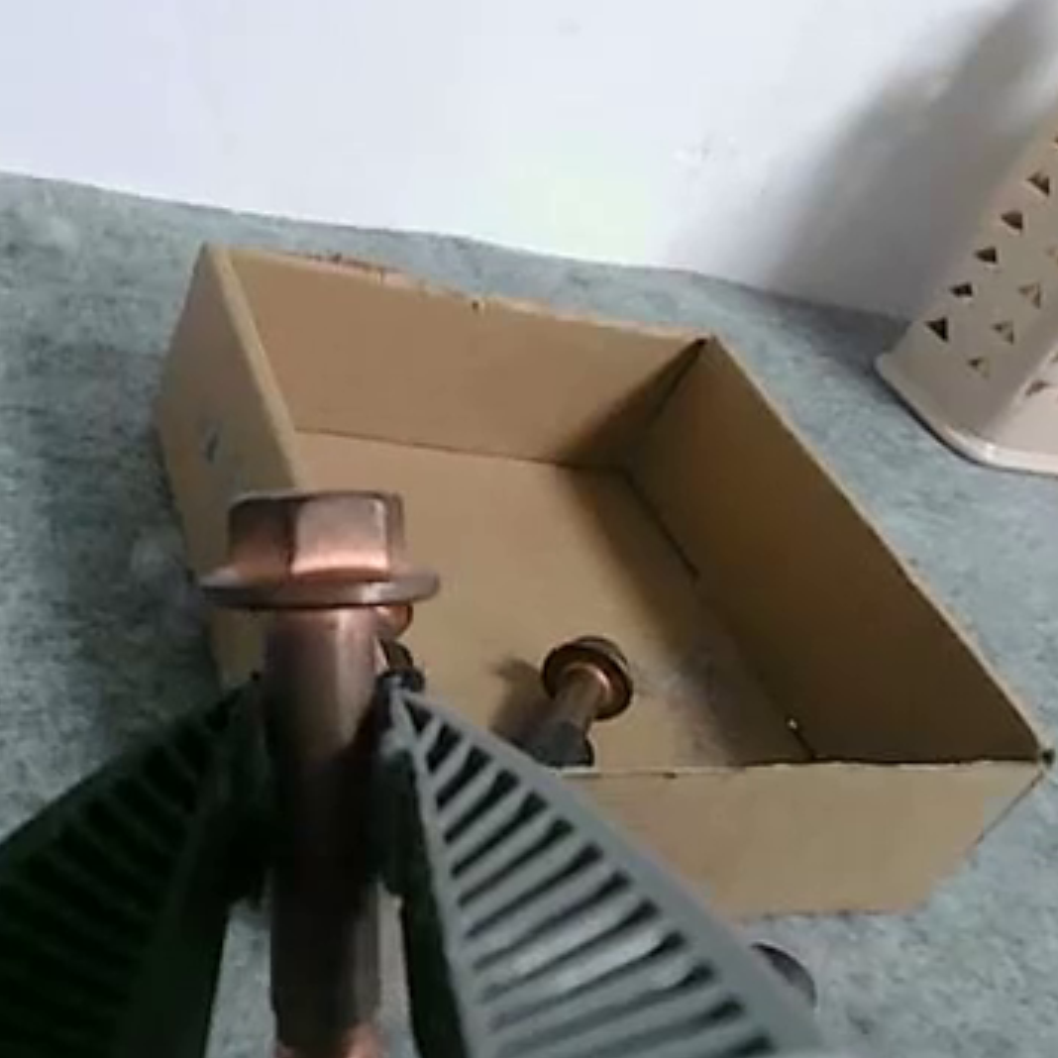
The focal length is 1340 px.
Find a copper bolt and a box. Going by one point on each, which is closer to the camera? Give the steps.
Copper bolt: at (316, 563), depth ~ 10.9 cm
Box: at (506, 405), depth ~ 37.2 cm
Comparison: 10.9 < 37.2
Closer to the camera: copper bolt
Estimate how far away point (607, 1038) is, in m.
0.081
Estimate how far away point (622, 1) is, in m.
0.454
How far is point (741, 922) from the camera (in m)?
0.277
